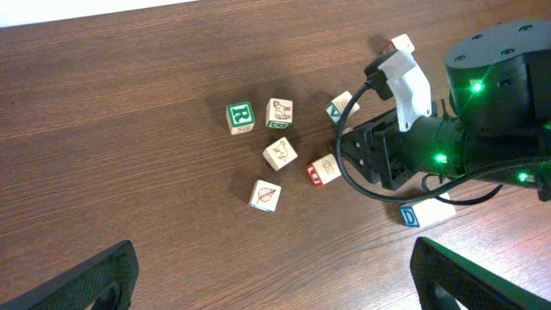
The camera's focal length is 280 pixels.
Question: which way to nudge the arm for the green-marked cube at (x=239, y=115), left or right
Answer in a sentence.
Answer: For the green-marked cube at (x=239, y=115), it's left.

Question: How far away along the pointing direction is the green-marked cube at (x=239, y=115) from the gripper fingertips? Answer in a sentence.
Answer: It's 26 cm.

